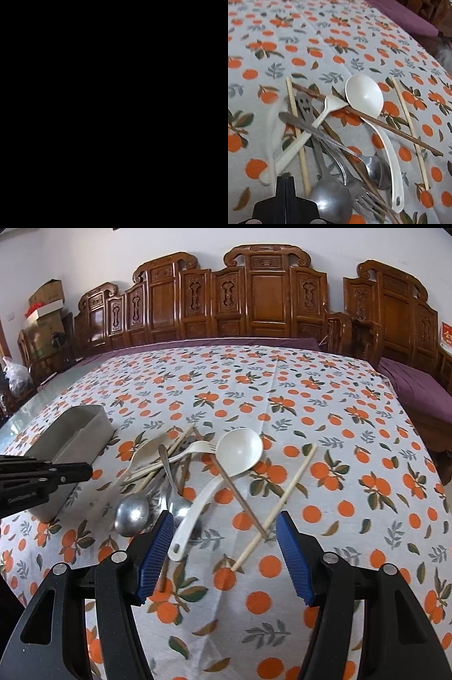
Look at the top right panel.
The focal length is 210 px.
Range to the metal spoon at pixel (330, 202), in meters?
about 0.165 meters

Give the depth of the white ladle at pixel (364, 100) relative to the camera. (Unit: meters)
about 0.263 meters

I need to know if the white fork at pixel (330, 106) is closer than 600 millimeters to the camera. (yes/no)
yes

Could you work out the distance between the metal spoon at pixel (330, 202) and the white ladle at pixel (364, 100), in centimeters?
about 13.8 centimeters

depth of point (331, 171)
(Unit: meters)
about 0.202 meters

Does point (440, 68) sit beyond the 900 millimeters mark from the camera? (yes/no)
no

